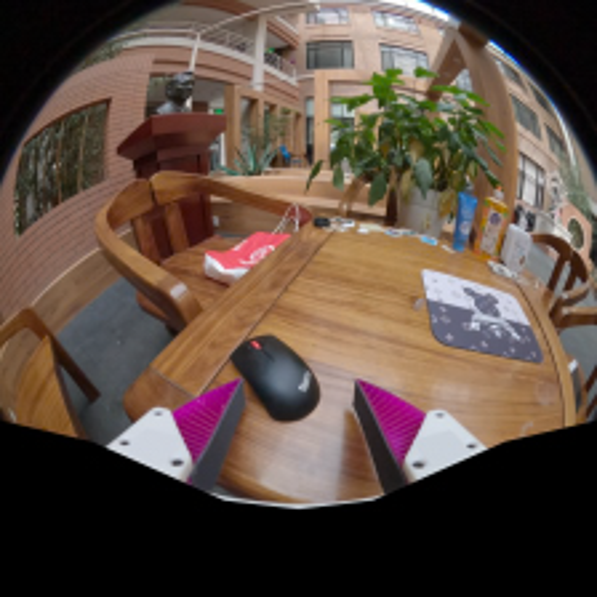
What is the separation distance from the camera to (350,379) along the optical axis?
0.726 ft

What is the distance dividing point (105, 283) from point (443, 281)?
205.5 cm

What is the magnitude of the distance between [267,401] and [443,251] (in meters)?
0.543

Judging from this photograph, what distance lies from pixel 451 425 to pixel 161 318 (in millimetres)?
657

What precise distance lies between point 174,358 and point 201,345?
0.121 ft

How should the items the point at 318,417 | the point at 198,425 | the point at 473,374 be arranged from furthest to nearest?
1. the point at 473,374
2. the point at 318,417
3. the point at 198,425

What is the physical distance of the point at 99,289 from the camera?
1.315 m

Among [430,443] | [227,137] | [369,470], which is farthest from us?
[227,137]

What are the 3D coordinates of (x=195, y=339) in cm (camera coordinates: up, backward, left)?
(-5.1, -26.1, 12.5)

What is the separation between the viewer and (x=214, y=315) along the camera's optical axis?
11.73 inches

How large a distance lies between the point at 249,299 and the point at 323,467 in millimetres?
239

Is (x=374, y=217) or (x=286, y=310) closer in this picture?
(x=286, y=310)

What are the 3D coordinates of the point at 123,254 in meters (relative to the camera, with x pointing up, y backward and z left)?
(0.100, -0.420, 0.406)

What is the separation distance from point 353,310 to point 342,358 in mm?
88

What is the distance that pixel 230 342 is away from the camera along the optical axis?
0.854 feet

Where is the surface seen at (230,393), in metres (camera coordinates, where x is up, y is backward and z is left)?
(-0.060, -0.134, 0.043)

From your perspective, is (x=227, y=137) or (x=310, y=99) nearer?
(x=227, y=137)

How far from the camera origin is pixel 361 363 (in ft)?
0.781

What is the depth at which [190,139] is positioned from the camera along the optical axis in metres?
1.125

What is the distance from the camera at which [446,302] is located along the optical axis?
32.4 centimetres

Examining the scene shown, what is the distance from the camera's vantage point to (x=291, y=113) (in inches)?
220.53

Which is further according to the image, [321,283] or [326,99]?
[326,99]

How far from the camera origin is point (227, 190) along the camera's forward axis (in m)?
0.870
